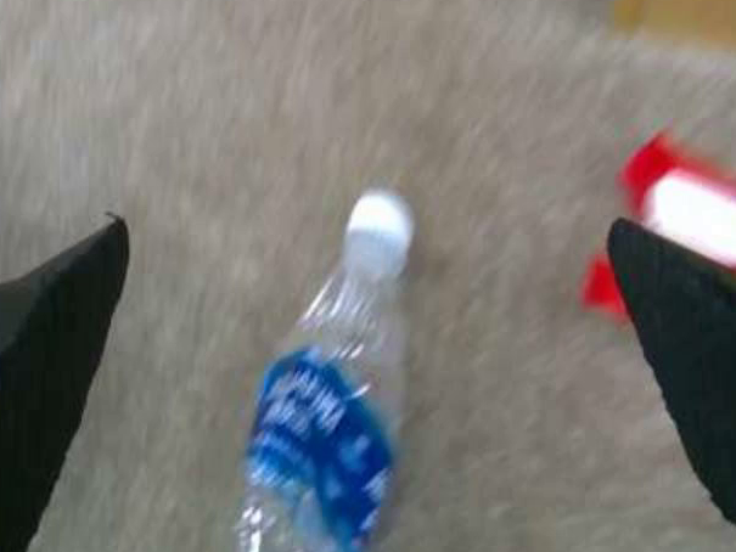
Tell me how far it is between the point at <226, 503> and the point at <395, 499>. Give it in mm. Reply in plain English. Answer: Close to 93 mm.
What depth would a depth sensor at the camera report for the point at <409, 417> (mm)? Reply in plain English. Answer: The depth is 326 mm.
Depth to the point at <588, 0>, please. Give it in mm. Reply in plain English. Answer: I'd say 394 mm.
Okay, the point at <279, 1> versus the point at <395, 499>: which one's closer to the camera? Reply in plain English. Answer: I'd say the point at <395, 499>.
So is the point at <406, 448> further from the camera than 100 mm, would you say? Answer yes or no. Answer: yes
